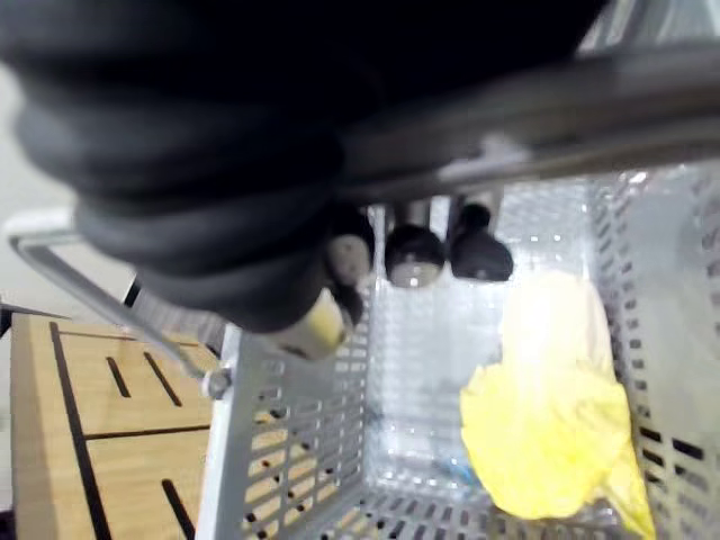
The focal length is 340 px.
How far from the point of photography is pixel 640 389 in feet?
0.686

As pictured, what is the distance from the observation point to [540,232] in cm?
29.6

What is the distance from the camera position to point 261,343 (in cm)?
20.7

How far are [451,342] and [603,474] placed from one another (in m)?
0.139

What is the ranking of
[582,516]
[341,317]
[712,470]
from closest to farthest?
[341,317]
[712,470]
[582,516]

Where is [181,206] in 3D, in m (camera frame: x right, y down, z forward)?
(-0.027, -0.012, 0.055)

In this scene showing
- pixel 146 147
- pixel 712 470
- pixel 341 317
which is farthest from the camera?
pixel 712 470

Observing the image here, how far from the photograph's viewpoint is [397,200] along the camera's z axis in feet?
0.228

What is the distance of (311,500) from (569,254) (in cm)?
28.6

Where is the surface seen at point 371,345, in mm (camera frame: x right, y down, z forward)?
(21, 63, 342)

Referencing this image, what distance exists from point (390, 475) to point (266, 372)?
18.7 centimetres

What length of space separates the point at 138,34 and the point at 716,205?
0.214 metres

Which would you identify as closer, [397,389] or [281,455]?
[281,455]

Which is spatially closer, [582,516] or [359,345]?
[582,516]

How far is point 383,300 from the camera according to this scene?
0.349 metres

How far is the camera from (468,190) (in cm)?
6.5

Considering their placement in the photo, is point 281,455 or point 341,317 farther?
point 281,455

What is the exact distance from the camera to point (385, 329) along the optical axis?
1.128ft

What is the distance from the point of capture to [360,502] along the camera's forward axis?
295 millimetres

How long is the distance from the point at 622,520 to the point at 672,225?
0.617 ft

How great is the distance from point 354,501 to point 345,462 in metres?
0.031

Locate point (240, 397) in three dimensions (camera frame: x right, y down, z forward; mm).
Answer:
(-63, 65, 192)

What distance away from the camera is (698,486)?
0.156 meters
